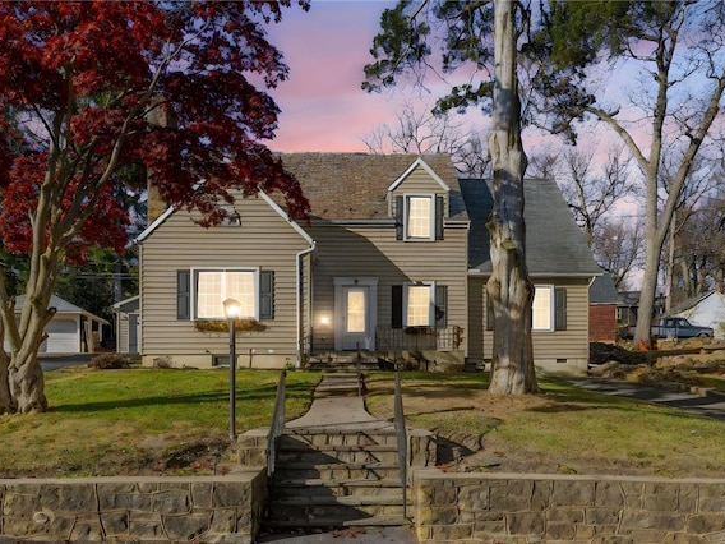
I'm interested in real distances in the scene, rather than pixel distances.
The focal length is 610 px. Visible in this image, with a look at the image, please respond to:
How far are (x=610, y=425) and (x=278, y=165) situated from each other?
693cm

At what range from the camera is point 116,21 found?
8773 millimetres

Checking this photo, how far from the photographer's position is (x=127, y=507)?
258 inches

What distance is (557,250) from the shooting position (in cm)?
2083

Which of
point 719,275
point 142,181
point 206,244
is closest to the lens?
point 142,181

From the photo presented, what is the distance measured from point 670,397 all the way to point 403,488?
1036cm

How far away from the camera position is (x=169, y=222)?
17.7 m

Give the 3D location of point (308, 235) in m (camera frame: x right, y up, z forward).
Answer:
(-1.59, 1.07, 18.00)

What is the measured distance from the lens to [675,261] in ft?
183

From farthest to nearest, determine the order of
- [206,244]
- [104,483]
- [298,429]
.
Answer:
[206,244], [298,429], [104,483]

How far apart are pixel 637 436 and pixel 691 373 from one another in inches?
482

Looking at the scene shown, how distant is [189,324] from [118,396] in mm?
6345

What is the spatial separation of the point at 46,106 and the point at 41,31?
4.04 ft

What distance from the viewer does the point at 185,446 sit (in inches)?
320

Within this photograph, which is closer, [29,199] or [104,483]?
[104,483]

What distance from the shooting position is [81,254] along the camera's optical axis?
1367cm

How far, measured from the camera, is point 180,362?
17594 mm

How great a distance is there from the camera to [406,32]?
14.5 meters

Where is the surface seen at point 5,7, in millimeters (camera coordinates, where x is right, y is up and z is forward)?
(-4915, 3649, 8453)

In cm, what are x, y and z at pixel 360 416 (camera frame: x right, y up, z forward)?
(-3, -223, 943)

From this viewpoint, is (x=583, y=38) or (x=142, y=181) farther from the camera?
(x=583, y=38)

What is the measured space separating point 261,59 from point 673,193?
23029 mm

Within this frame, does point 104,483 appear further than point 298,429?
No
